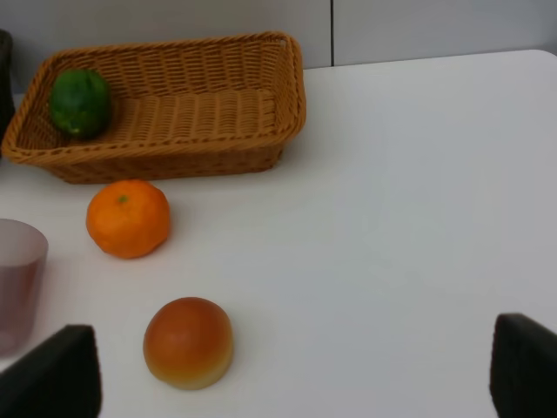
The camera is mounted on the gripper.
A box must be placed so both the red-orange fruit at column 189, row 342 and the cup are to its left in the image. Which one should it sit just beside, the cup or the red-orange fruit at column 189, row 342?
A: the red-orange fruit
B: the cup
A
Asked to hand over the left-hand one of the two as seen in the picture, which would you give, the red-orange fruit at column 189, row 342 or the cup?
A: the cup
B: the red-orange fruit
A
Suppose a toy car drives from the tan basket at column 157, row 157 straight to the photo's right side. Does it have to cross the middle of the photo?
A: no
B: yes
B
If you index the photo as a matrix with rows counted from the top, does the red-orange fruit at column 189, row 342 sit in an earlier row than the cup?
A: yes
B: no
B
